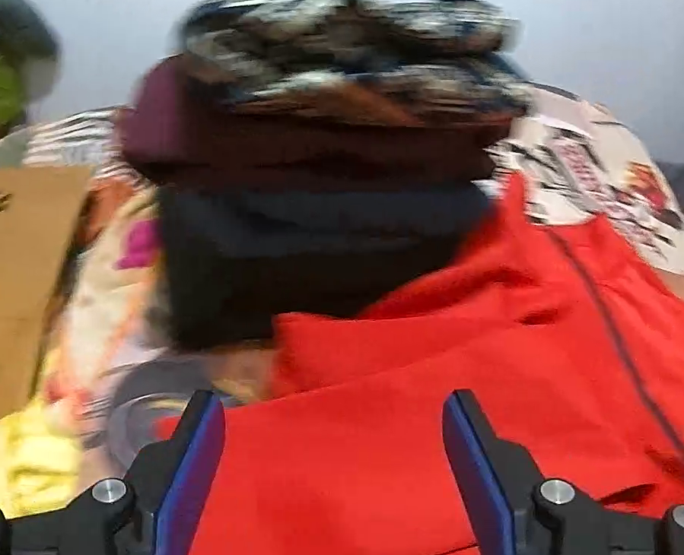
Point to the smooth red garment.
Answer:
(485,401)

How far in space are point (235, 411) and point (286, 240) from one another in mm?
115

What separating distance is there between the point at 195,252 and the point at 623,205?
608mm

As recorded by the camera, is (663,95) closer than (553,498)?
No

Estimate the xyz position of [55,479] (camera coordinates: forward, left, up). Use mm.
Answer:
(232, 178, -126)

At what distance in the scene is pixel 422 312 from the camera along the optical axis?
33.7 centimetres

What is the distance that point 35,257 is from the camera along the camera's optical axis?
50.3cm

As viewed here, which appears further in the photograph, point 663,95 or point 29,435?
point 663,95

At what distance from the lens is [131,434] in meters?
0.249

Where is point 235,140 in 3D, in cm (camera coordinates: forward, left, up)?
(23.2, 5.5, 7.2)

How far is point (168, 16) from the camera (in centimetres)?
120.1

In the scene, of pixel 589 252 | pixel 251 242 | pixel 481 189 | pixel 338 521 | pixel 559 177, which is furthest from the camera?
pixel 559 177

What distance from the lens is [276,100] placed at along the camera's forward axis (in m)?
0.215

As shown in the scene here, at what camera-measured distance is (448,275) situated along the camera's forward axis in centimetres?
33.0

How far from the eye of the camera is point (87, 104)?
1359mm

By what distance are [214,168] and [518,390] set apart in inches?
9.39

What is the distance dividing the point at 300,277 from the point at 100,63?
1.401 meters

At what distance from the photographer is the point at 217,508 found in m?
0.222
